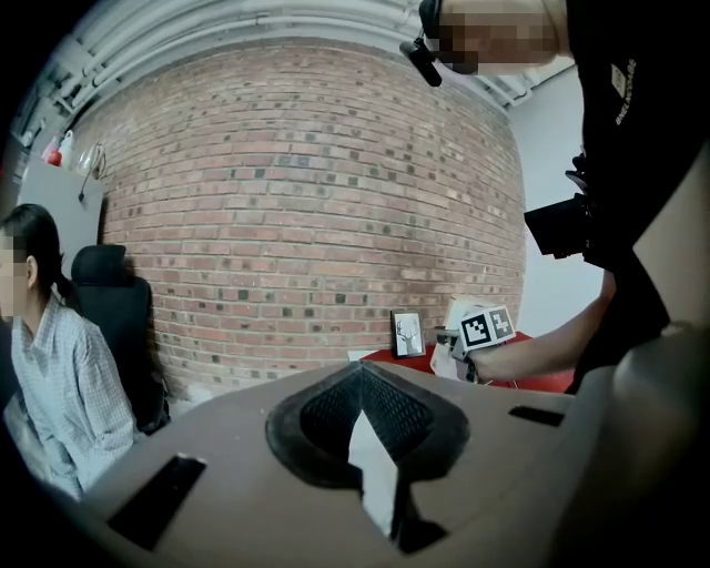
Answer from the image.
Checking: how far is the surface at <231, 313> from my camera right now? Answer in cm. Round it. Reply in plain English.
From the viewpoint of this photo, the surface at <231, 313> is 56 cm away.

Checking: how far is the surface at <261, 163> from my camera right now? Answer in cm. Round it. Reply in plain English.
From the viewpoint of this photo, the surface at <261, 163> is 52 cm away.

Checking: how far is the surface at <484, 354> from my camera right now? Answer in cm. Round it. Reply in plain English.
From the viewpoint of this photo, the surface at <484, 354> is 25 cm away.

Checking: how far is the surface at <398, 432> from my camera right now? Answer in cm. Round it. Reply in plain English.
From the viewpoint of this photo, the surface at <398, 432> is 6 cm away.

